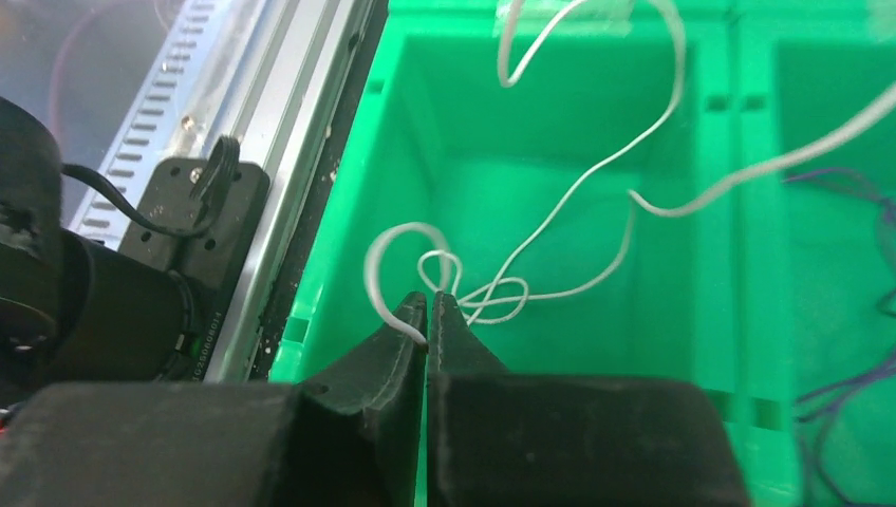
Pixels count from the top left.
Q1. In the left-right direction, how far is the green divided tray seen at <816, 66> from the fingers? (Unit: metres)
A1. 0.126 right

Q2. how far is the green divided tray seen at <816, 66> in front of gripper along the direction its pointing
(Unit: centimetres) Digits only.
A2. 5.7

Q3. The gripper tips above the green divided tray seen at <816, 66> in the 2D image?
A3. no

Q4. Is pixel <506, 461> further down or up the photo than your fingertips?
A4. down

